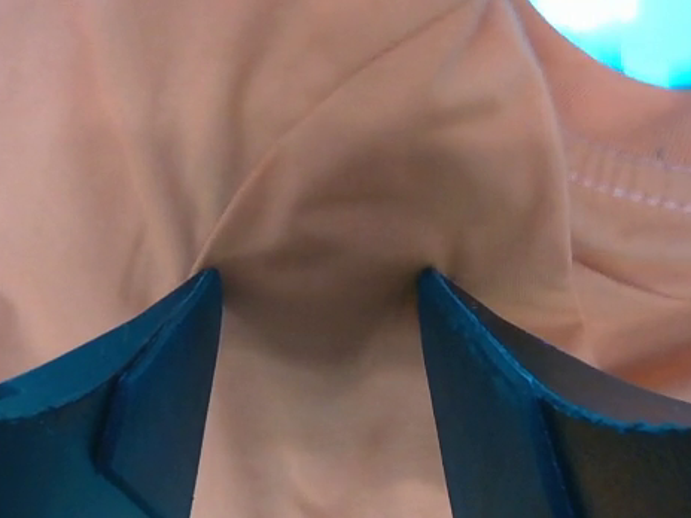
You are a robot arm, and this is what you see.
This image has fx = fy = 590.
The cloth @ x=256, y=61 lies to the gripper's left.
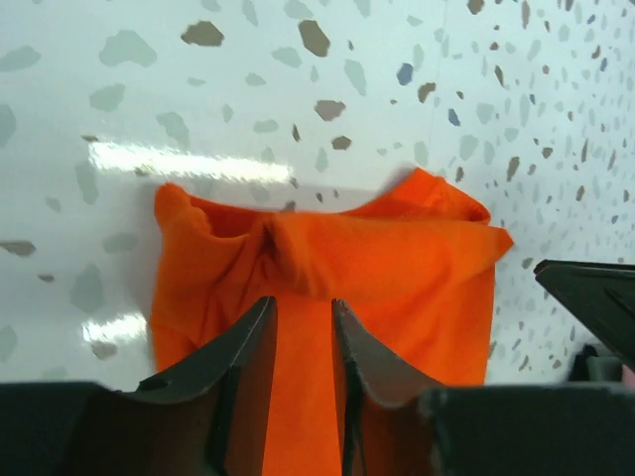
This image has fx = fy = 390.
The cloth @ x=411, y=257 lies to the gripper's right.
